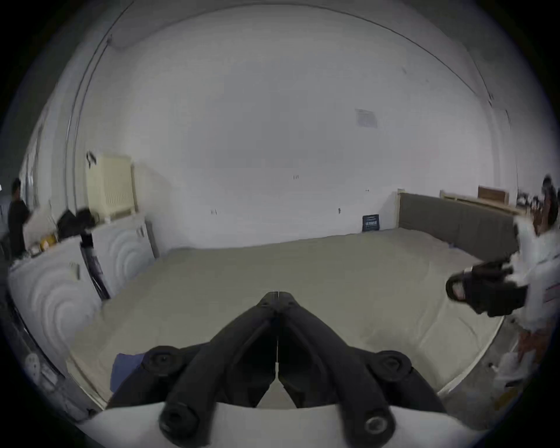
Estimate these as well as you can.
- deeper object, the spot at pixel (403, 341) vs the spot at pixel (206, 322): the spot at pixel (206, 322)
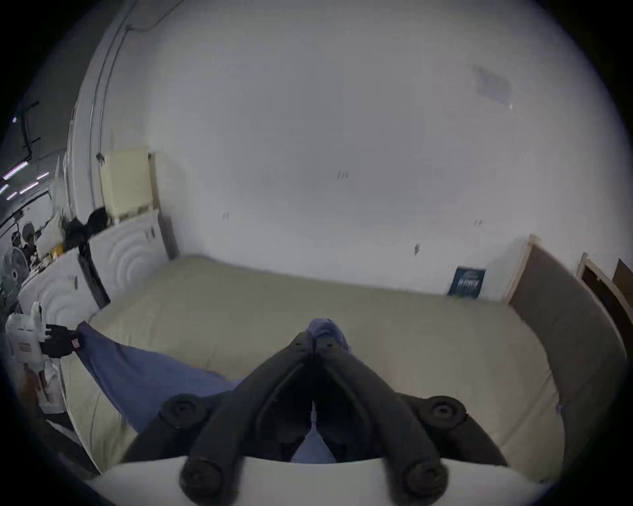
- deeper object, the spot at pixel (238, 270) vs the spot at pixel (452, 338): the spot at pixel (238, 270)
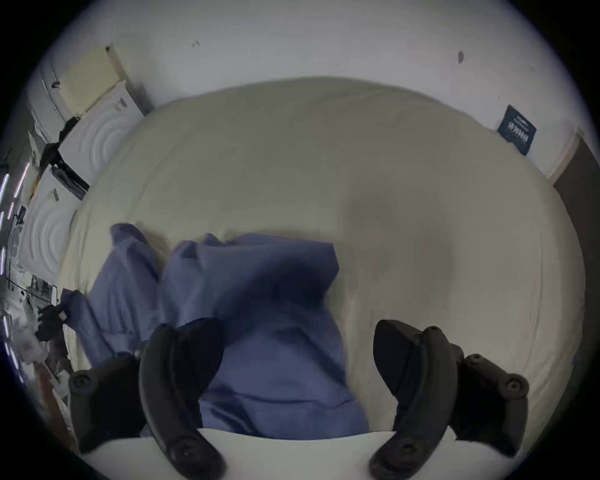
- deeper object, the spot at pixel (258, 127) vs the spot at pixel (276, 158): the spot at pixel (258, 127)
